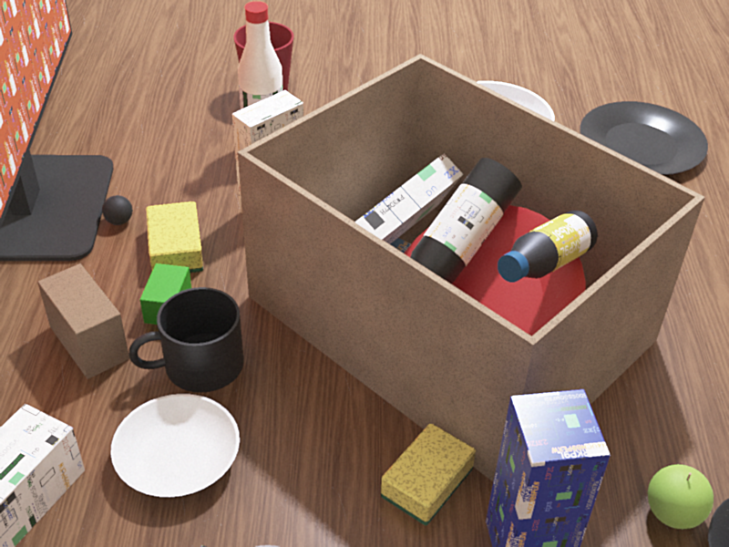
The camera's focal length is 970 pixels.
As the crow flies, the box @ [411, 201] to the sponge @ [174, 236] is 30 centimetres.
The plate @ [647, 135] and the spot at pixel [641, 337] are 48 centimetres apart.
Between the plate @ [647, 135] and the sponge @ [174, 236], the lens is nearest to the sponge.
